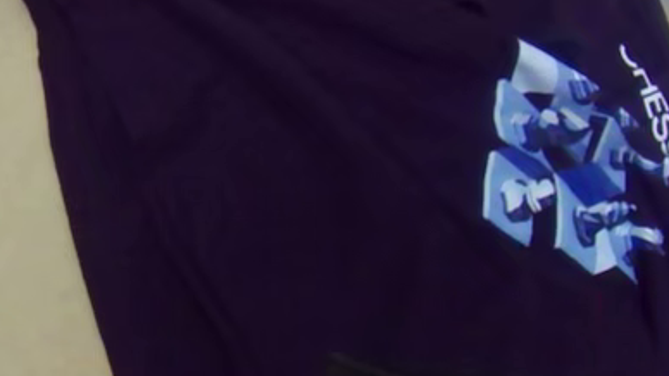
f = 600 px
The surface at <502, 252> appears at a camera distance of 0.403 m.
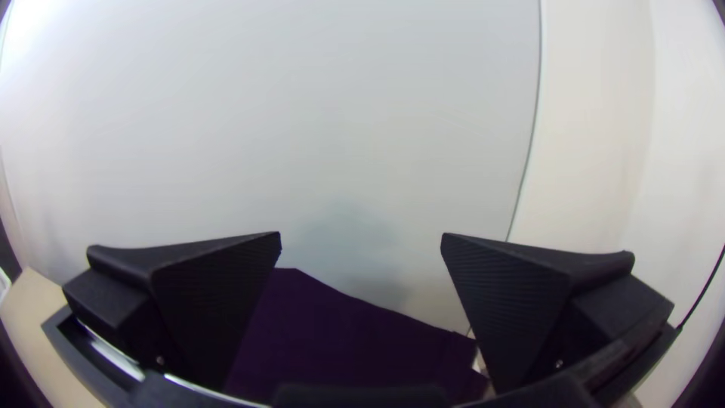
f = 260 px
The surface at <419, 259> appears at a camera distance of 0.510 m.
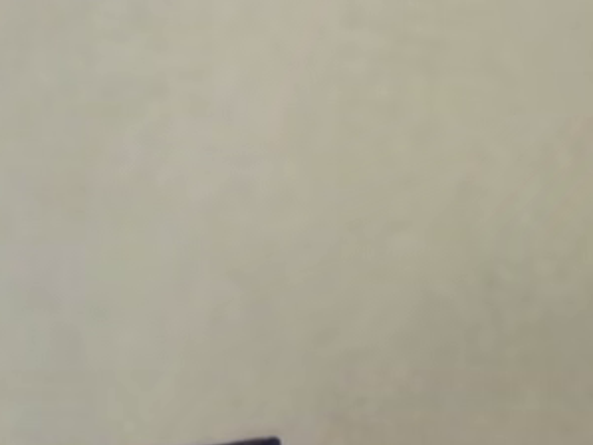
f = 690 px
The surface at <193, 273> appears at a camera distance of 0.317 m.
